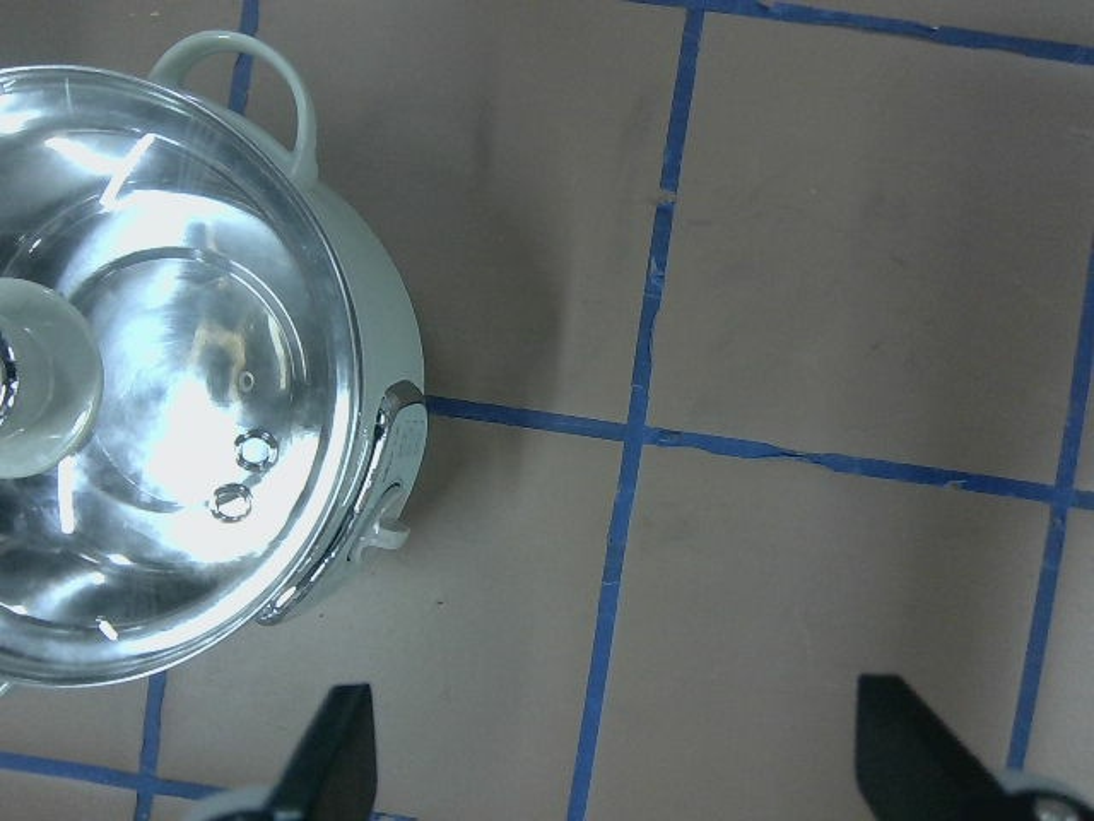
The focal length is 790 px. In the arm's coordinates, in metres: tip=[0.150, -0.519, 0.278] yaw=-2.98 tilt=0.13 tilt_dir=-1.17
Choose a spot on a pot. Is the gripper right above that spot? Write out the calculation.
Pot: pixel (211, 329)
Going straight down, the gripper lands at: (590, 530)
Error right in the image ≈ -0.191 m
Error up in the image ≈ 0.109 m
Image right, in the arm's axes = (cos(yaw), sin(yaw)) = (cos(-2.98), sin(-2.98)) = (-0.987, -0.161)
Image up, in the arm's axes = (-sin(yaw), cos(yaw)) = (0.161, -0.987)
Move = error right × image right + error up × image up = -0.191 × (-0.987, -0.161) + 0.109 × (0.161, -0.987) = (0.206, -0.077) m
Goal = tip + move = (0.150, -0.519) + (0.206, -0.077) = (0.356, -0.596) m
Length of the move = √(0.206² + (-0.077)²) = 0.220 m
Lined up (within 0.02 m)? 0.220 ≥ 0.02, so no
